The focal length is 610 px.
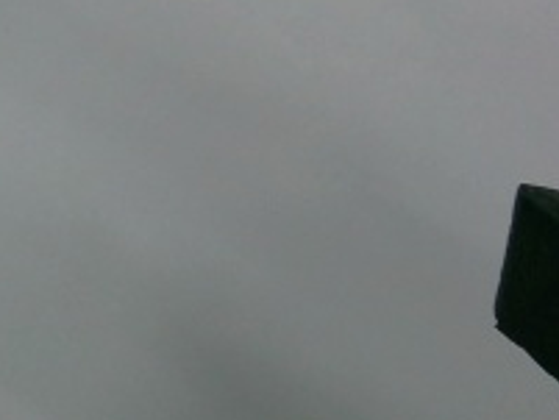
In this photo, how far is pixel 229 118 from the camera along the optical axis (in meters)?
0.184

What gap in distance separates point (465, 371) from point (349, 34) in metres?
0.117

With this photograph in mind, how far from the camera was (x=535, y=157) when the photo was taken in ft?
0.676

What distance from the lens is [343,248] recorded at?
171 mm

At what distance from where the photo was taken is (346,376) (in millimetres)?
153

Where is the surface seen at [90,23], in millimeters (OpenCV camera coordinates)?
(-62, -62, 190)

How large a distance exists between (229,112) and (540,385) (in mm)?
110

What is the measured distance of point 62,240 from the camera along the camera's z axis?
151 mm

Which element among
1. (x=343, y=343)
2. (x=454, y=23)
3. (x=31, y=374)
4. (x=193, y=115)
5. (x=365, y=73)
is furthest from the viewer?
(x=454, y=23)

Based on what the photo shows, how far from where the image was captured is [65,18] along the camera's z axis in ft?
0.620

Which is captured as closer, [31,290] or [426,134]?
[31,290]

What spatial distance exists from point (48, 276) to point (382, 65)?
5.18 inches

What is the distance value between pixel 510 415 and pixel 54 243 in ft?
0.392

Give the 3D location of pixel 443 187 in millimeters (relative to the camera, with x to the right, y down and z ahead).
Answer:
(48, -7, 191)

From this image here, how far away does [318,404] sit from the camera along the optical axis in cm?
14.8

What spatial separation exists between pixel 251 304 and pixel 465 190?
7.8 centimetres

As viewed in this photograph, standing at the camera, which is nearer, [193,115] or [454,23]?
[193,115]

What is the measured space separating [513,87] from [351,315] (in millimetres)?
110

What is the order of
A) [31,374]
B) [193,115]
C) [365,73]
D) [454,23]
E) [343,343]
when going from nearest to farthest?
1. [31,374]
2. [343,343]
3. [193,115]
4. [365,73]
5. [454,23]

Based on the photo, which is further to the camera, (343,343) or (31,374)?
(343,343)

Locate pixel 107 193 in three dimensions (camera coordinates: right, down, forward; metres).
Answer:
(-0.047, -0.004, 0.161)

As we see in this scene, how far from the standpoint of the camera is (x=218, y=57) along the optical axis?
19.6 centimetres

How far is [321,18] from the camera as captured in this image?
0.217m
